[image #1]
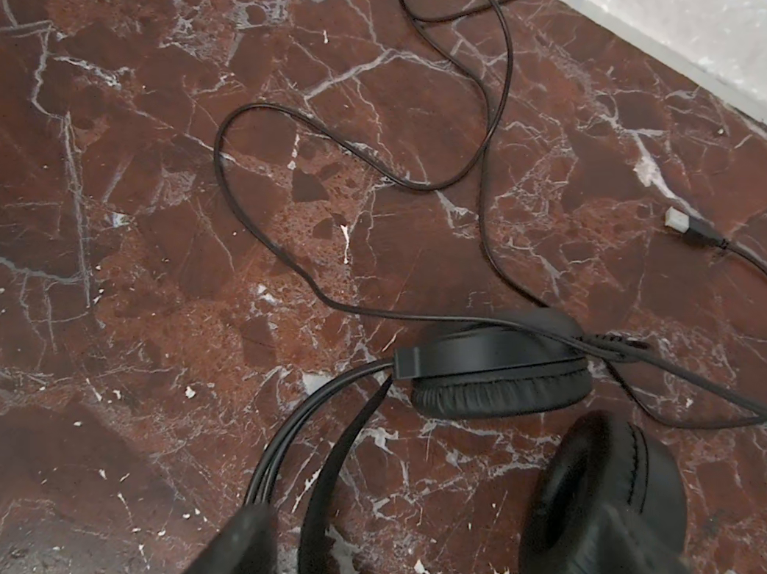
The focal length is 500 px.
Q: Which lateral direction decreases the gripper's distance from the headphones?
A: right
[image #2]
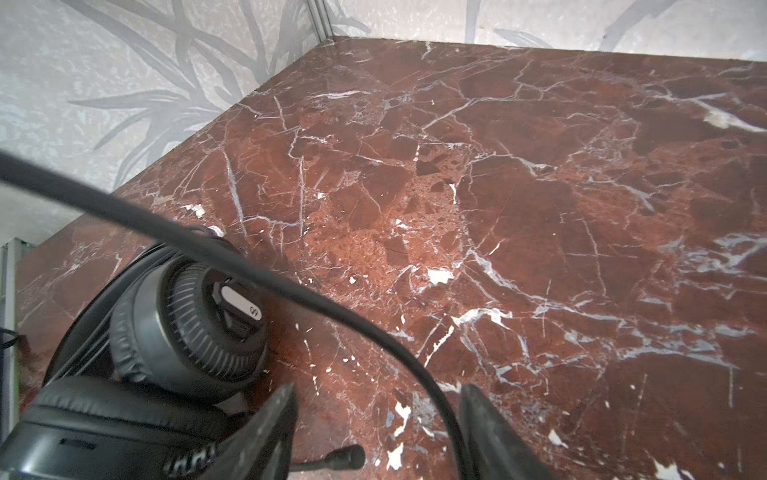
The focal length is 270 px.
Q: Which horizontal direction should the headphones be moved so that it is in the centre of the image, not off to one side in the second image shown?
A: right
